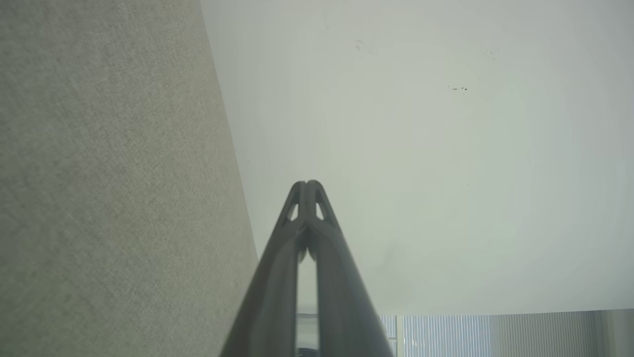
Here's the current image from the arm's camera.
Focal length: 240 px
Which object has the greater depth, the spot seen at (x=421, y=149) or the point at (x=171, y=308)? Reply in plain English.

Comparing the point at (x=171, y=308) and the spot seen at (x=421, y=149), the more distant object is the spot seen at (x=421, y=149).

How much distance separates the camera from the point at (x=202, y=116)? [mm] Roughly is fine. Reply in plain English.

The distance from the camera to the point at (x=202, y=116) is 279 mm.

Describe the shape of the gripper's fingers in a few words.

Long and tapered, with narrow openings

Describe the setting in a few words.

Indoors, in a room with blinds

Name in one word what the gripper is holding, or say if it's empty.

Nothing

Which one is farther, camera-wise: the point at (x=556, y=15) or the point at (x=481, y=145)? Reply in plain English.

Of the pair the point at (x=556, y=15) and the point at (x=481, y=145), the one farther out is the point at (x=481, y=145).

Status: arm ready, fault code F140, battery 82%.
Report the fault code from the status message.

The fault code is F140.

